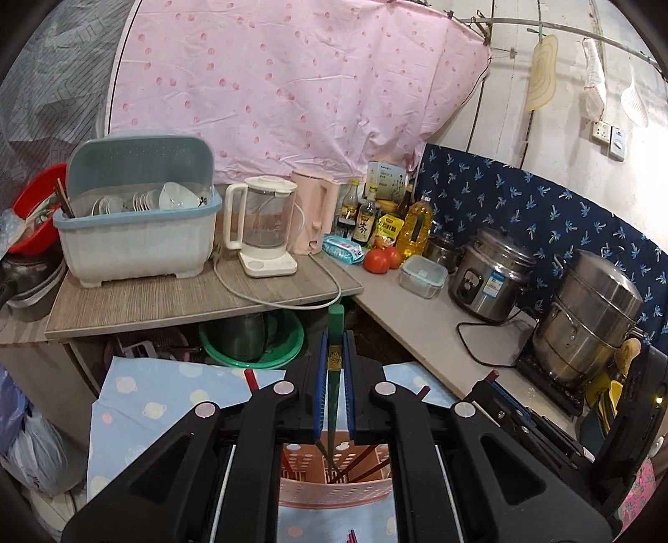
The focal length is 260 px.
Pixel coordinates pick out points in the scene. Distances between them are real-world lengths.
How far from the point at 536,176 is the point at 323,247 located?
86.3 cm

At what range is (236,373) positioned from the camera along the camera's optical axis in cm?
42.1

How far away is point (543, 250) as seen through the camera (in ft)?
2.377

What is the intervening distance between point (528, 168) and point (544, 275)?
44.9 centimetres

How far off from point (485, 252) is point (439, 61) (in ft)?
2.818

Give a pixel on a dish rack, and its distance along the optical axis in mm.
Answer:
[137,234], 390 mm

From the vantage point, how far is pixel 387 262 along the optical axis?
0.853 m

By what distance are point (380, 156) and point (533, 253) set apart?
30.12 inches

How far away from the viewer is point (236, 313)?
500mm

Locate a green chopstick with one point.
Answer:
[335, 326]

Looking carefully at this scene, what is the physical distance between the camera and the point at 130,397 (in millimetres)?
289

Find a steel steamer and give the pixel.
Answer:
[593,326]

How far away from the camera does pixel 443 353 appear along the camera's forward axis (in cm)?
55.8

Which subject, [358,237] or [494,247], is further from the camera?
[358,237]

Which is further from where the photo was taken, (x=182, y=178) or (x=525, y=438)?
(x=182, y=178)

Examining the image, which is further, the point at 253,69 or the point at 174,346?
the point at 174,346

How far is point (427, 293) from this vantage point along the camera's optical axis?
0.765m

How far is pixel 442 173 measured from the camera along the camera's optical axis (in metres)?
1.057

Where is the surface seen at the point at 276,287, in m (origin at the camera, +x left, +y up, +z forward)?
(0.137, -0.039, 0.597)

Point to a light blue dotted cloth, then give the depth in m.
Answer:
(167, 397), 0.325 m

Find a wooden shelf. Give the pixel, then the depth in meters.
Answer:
[188, 301], 0.468 meters

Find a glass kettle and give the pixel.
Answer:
(263, 226)

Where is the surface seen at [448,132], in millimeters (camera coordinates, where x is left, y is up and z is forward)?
(-571, 695, 1063)
